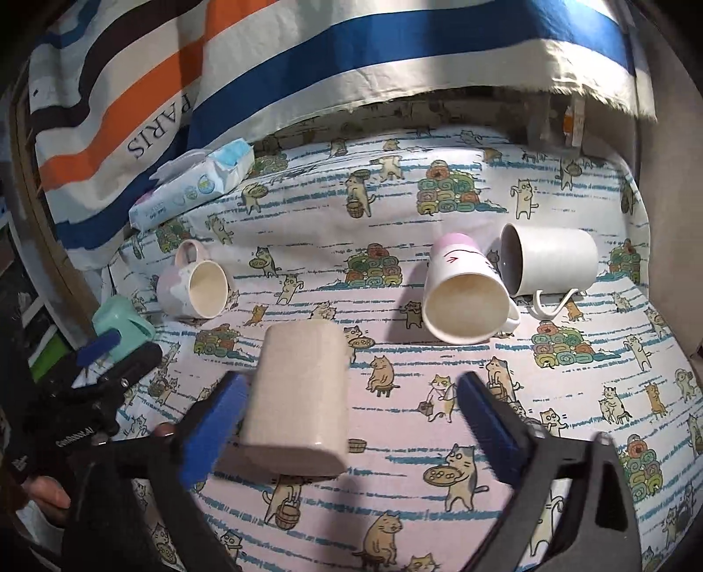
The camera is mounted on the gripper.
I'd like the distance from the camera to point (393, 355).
Approx. 25 centimeters
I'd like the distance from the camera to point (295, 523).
Approx. 14 centimeters
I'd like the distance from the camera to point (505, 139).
Approx. 28 centimeters
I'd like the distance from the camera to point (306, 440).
Approx. 13 centimeters
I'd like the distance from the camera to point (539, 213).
Approx. 26 centimeters
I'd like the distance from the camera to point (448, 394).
Approx. 20 centimeters
